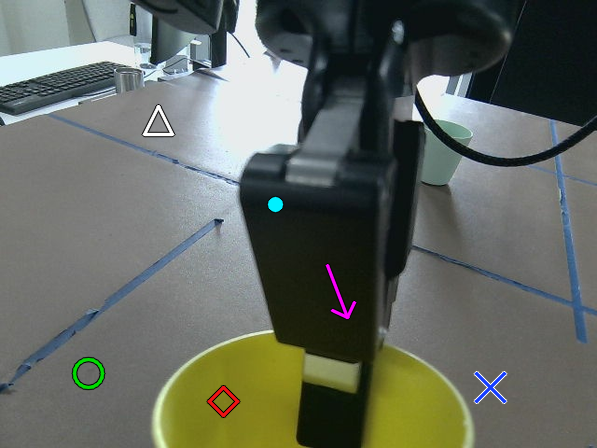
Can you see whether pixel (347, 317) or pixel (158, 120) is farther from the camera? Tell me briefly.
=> Pixel (158, 120), I'd say.
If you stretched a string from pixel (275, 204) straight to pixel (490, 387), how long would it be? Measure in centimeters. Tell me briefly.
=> roughly 32.3 cm
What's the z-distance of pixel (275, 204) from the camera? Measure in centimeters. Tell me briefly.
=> It's about 11.3 cm away.
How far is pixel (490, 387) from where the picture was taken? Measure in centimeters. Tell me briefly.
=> Maybe 35.5 cm.
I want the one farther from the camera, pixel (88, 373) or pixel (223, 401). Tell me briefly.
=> My answer is pixel (88, 373).
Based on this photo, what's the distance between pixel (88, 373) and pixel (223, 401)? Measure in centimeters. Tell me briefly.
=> Somewhere around 21.3 cm.
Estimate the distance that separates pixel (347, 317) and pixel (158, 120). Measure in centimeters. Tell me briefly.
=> Close to 69.5 cm.
